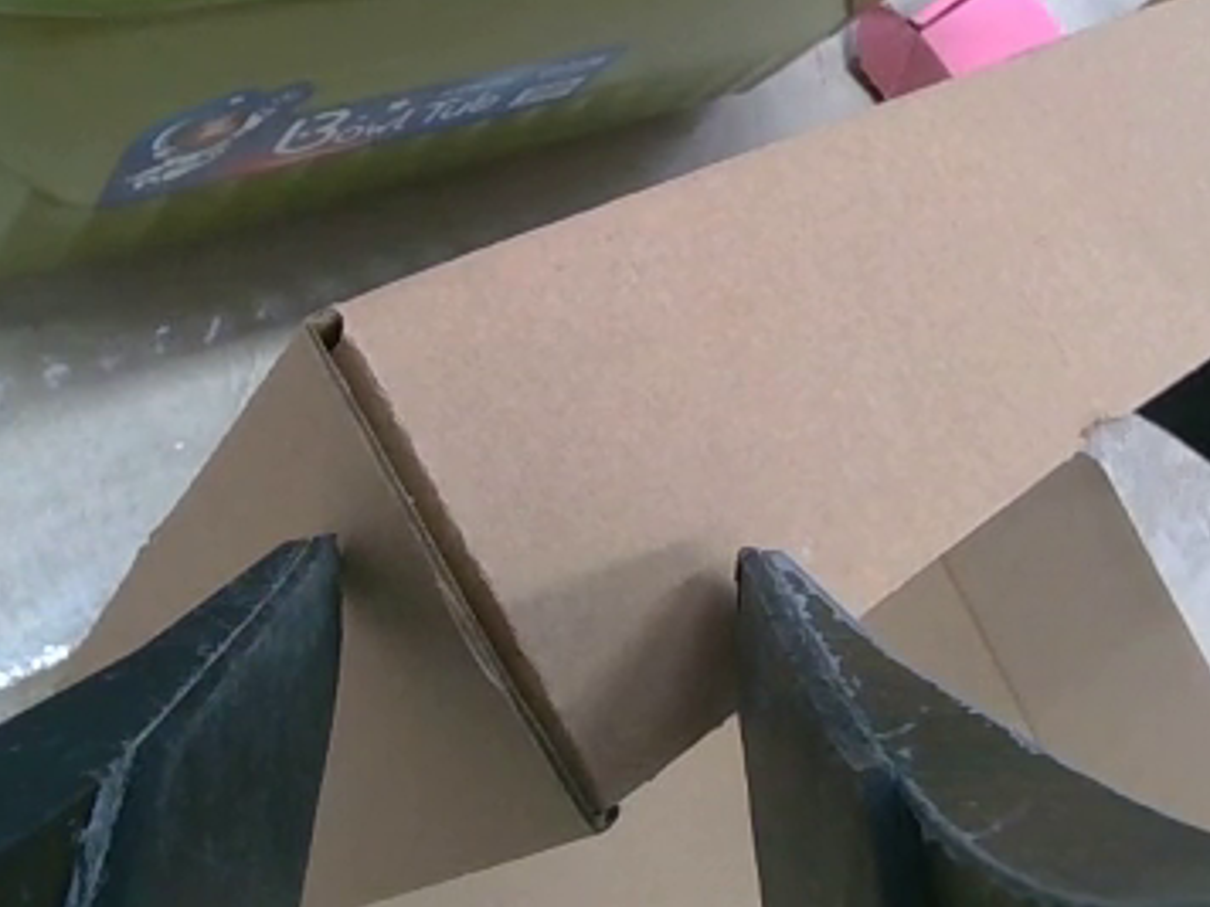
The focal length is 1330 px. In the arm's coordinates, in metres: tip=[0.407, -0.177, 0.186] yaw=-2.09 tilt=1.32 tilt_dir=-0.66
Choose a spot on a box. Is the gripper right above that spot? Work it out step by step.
Box: at (542, 436)
Where the gripper would land: (533, 572)
Error right in the picture: about -0.003 m
Error up in the picture: about 0.013 m
Picture right, in the arm's axes = (cos(yaw), sin(yaw)) = (cos(-2.09), sin(-2.09)) = (-0.496, -0.868)
Picture up, in the arm's axes = (-sin(yaw), cos(yaw)) = (0.868, -0.496)
Move = error right * picture right + error up * picture up = -0.003 * (-0.496, -0.868) + 0.013 * (0.868, -0.496) = (0.013, -0.004) m
Target = tip + move = (0.407, -0.177) + (0.013, -0.004) = (0.420, -0.181) m
Length of the move = sqrt(0.013^2 + (-0.004)^2) = 0.014 m
Lined up (within 0.02 m)? 0.014 < 0.02, so yes
